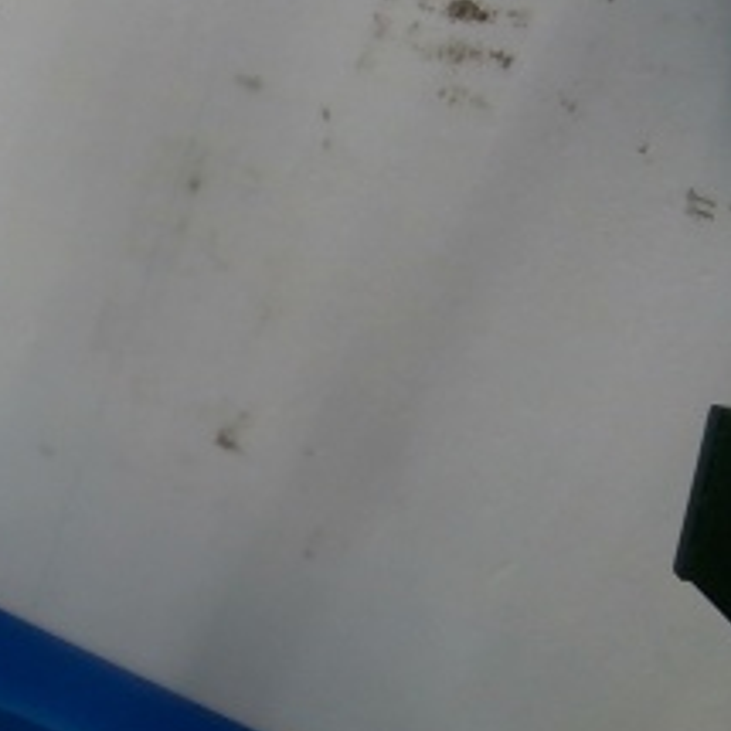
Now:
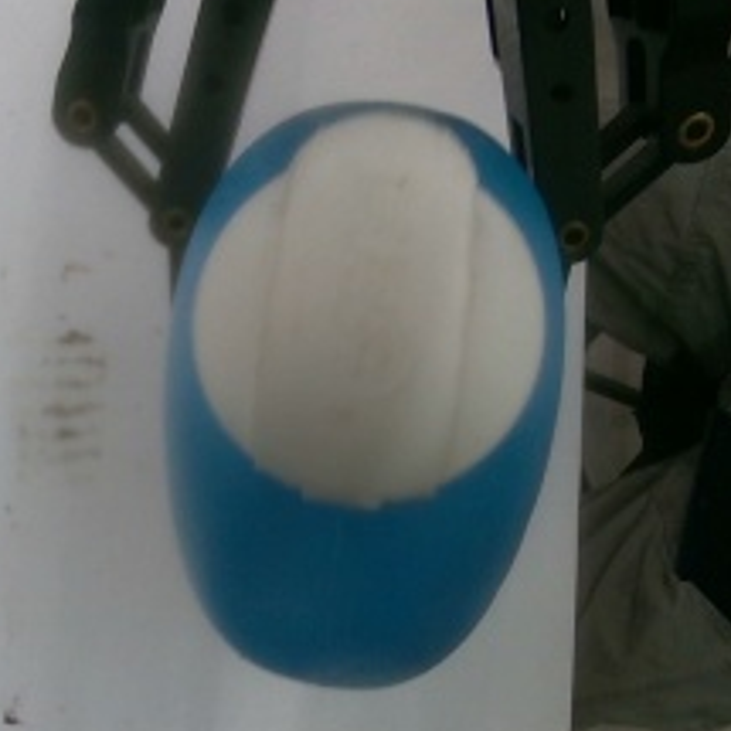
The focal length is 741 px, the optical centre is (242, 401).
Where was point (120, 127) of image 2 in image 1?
moved
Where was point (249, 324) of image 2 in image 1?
moved
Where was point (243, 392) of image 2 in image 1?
moved
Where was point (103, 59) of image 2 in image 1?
moved
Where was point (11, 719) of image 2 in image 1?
[228, 440]
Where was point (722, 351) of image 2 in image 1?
out of view
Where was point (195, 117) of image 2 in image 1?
moved
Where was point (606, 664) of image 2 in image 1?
out of view
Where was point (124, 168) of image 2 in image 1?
moved
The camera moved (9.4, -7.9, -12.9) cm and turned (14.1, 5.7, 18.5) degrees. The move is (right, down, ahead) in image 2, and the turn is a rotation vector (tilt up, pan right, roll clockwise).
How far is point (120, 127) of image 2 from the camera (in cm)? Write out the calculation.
Match in image 1: it moved, so can't triangulate
Depth ~ 12.7 cm
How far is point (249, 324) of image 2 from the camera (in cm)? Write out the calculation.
Match in image 1: it moved, so can't triangulate
Depth ~ 7.0 cm
